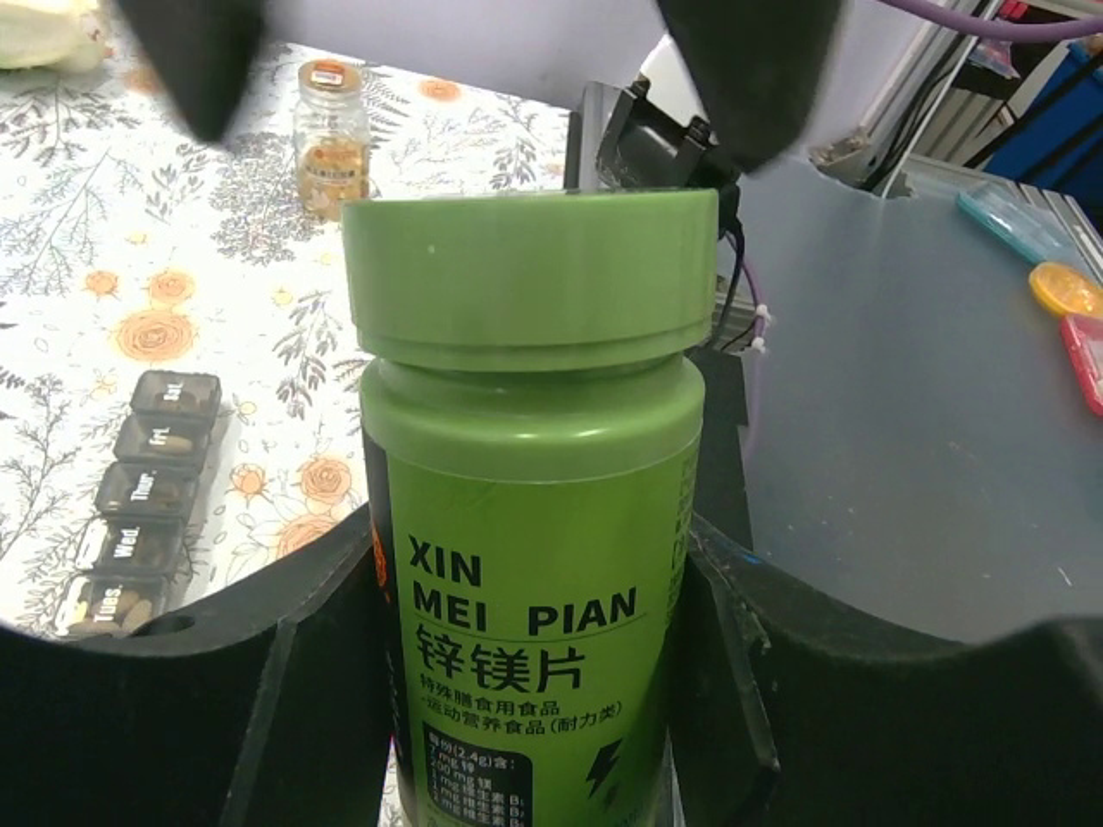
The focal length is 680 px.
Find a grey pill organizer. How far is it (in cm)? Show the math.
Position in the image: (131, 547)
Endpoints: (96, 493), (186, 523)
Span in pixels = √((186 − 96)² + (523 − 493)²) = 95 px
Physical span ≈ 4.2 cm
Depth = focal length × physical span ÷ span in pixels = 680 × 4.2 ÷ 95 = 30.1 cm
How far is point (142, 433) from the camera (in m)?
0.333
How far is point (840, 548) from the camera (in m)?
0.410
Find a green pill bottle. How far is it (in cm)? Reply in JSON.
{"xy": [535, 395], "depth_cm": 7.8}
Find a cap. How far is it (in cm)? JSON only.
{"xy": [545, 279], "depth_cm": 7.0}
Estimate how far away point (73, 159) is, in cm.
46.9
